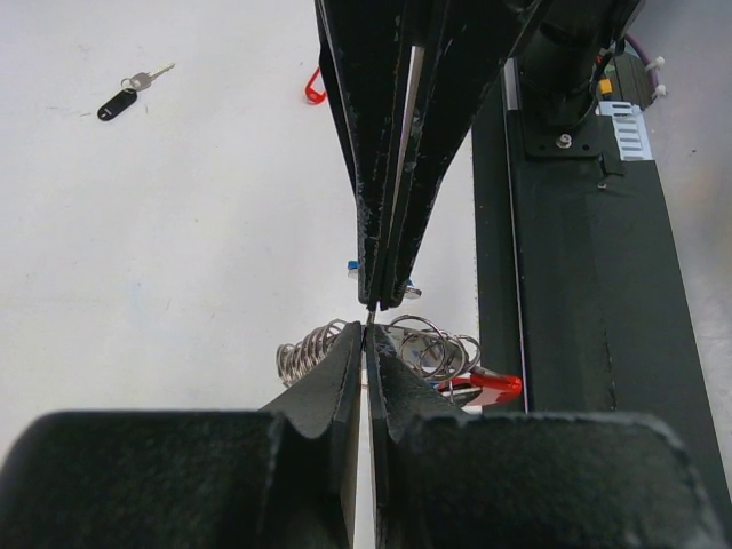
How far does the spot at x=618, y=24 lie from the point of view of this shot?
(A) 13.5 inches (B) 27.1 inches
A
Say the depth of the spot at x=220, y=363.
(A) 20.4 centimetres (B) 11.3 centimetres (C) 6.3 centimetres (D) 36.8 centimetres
D
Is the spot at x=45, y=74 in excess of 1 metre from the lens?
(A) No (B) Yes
A
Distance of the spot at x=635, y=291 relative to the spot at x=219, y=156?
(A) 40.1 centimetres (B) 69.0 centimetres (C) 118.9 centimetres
A
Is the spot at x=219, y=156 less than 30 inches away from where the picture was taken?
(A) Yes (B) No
A
